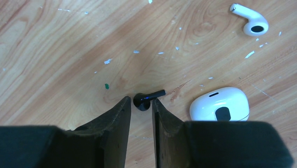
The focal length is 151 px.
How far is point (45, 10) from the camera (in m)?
0.110
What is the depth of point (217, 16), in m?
0.116
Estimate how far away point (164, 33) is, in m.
0.121
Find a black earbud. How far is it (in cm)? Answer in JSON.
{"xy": [147, 99], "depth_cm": 14.4}
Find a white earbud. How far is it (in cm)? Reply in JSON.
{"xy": [253, 22], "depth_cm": 10.9}
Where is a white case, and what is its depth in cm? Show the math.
Pixel: (220, 104)
Edges: (191, 103), (248, 103)
Apparent span = 248 − 191 = 57 px
True span ≈ 5.0 cm
Depth = focal length × true span / apparent span = 151 × 5.0 / 57 = 13.2 cm
